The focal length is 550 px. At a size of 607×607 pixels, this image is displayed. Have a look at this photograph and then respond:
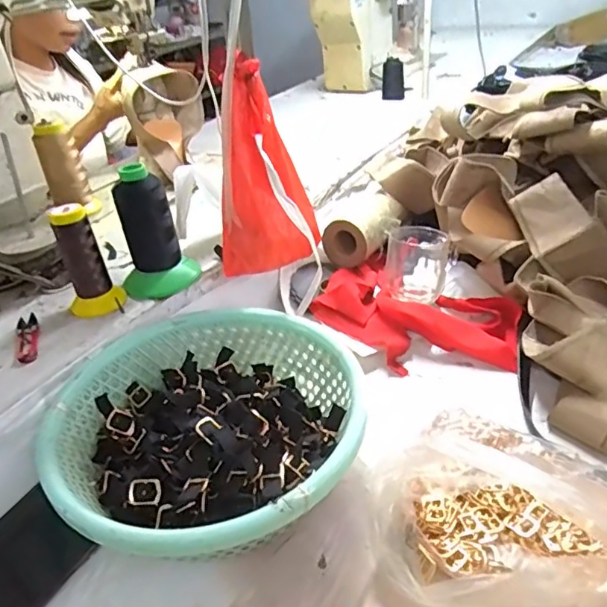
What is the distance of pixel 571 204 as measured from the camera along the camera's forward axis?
0.605 m

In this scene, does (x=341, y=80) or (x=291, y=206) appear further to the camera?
(x=341, y=80)

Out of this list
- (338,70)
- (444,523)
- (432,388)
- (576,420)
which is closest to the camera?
(444,523)

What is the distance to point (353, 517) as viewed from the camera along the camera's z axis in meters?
0.456

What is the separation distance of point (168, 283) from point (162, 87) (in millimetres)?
459

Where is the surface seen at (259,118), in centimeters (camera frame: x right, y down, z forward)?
(-4.5, -18.7, 55.7)

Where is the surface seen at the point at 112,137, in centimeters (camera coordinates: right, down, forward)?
(-46.8, -40.8, 135.6)

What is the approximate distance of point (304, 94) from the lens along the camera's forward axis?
1545 mm

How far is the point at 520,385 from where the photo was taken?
0.557 meters

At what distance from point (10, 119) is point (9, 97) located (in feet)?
0.087

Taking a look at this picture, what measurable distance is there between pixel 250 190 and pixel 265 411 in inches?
9.23

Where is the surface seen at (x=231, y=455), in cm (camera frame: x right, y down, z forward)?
(-5.4, 11.4, 41.4)

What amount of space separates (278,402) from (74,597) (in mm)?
220

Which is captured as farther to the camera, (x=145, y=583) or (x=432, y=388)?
(x=432, y=388)

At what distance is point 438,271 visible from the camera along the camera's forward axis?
2.219 feet

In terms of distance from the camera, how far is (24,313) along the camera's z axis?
2.083ft

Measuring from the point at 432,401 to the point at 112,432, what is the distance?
31.1cm

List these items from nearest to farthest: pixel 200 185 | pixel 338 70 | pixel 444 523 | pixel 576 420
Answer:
pixel 444 523
pixel 576 420
pixel 200 185
pixel 338 70

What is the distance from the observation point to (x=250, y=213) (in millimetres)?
588

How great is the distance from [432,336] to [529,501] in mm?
218

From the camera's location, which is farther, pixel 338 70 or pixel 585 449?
pixel 338 70

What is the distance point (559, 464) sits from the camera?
45.4 centimetres

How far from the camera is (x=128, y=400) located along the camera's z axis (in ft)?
1.772
